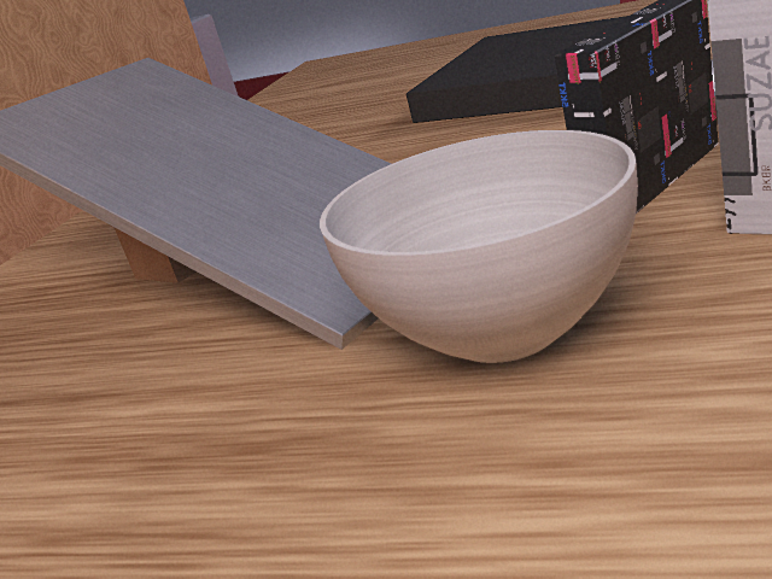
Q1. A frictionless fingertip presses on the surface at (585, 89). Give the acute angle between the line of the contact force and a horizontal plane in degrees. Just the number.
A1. 0

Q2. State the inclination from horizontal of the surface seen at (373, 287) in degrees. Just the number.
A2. 80

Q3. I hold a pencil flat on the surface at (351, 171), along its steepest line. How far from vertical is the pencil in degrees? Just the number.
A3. 67

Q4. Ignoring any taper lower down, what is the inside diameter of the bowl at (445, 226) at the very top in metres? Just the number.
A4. 0.112

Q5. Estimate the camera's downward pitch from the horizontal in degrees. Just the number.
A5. 24

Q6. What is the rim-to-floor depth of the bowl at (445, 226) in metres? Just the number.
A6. 0.061

